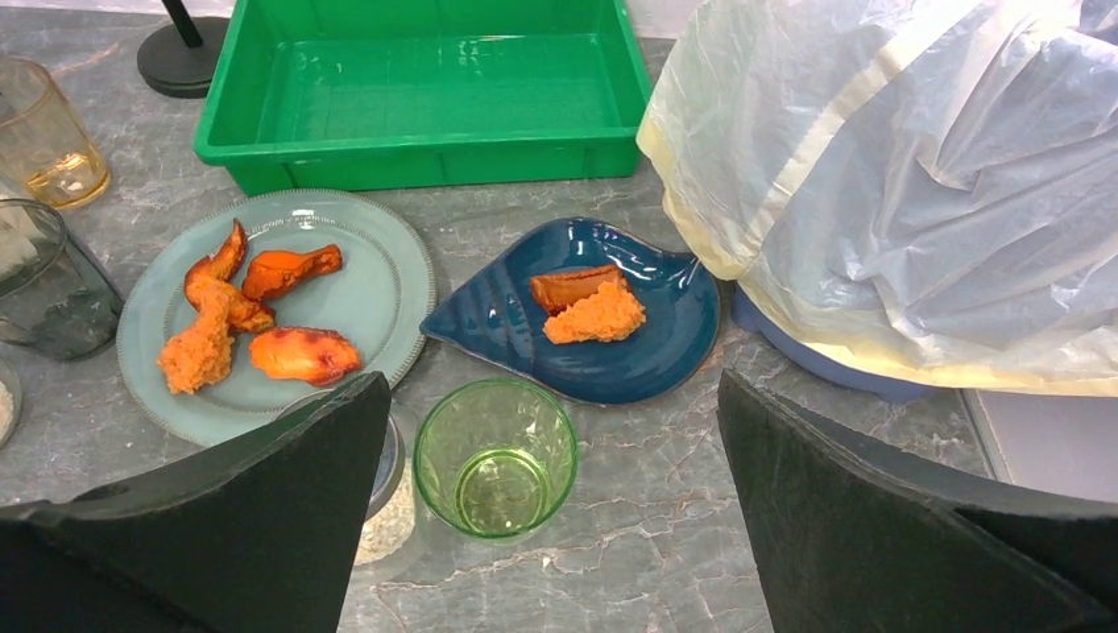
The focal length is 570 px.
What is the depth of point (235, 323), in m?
0.391
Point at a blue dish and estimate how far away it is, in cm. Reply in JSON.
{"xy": [487, 319], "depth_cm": 41.5}
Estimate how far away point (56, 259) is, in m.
0.341
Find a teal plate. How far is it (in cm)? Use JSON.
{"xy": [371, 302], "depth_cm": 42.7}
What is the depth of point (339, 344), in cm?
39.1
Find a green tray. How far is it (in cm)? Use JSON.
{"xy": [379, 92], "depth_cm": 56.4}
